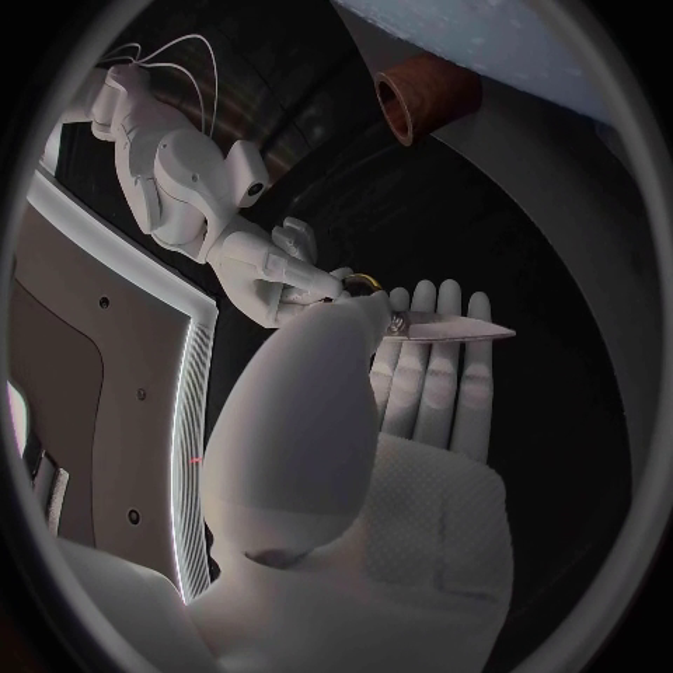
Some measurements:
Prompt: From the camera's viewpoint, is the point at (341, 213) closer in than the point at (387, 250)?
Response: nope

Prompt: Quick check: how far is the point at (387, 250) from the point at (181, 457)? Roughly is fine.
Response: about 1562 mm

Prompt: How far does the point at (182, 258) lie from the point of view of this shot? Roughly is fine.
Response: about 971 mm

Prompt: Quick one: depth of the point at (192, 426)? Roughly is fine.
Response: about 1050 mm

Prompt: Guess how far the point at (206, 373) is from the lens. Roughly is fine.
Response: about 1229 mm

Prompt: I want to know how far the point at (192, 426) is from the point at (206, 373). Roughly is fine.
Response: about 337 mm

